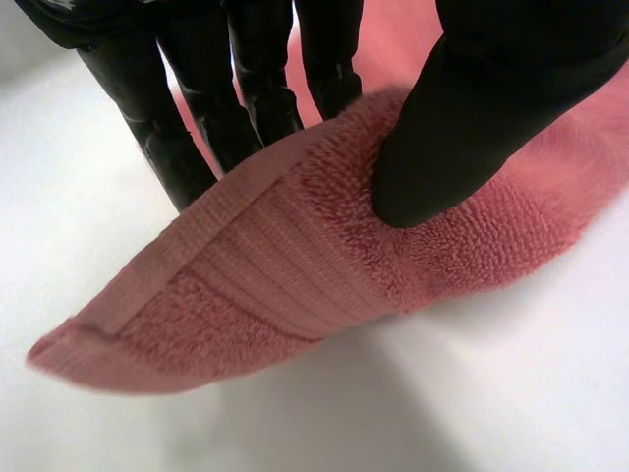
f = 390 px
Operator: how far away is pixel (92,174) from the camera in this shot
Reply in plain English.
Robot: The z-distance from the camera to pixel (92,174) is 11.8 inches.
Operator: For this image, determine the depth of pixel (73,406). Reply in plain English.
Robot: The distance from the camera to pixel (73,406) is 8.1 inches.
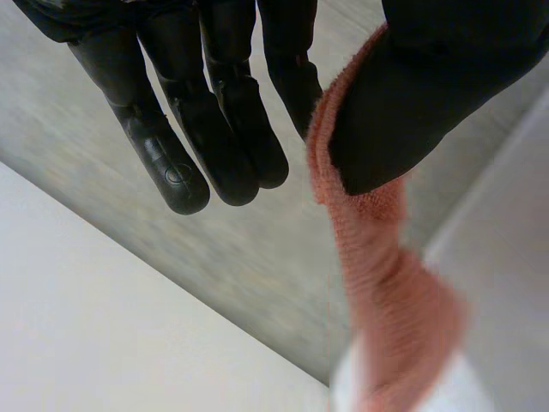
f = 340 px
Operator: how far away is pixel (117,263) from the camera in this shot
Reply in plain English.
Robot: The z-distance from the camera to pixel (117,263) is 22.5 inches.
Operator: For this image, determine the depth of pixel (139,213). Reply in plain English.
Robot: The distance from the camera to pixel (139,213) is 24.1 inches.
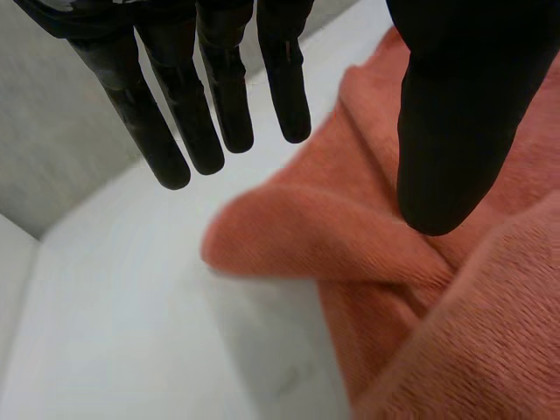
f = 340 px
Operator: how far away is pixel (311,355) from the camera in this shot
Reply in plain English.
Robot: The z-distance from the camera to pixel (311,355) is 8.4 inches.
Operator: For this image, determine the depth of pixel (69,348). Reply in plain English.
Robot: The distance from the camera to pixel (69,348) is 13.3 inches.
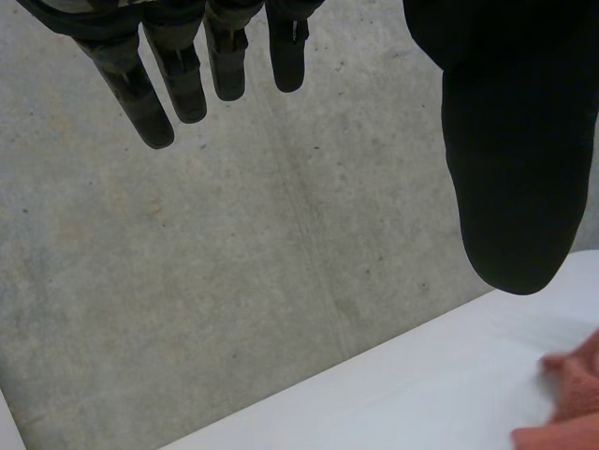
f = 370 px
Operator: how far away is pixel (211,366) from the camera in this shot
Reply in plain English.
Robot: The z-distance from the camera to pixel (211,366) is 26.8 inches.
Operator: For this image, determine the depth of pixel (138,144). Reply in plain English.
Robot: The distance from the camera to pixel (138,144) is 25.5 inches.
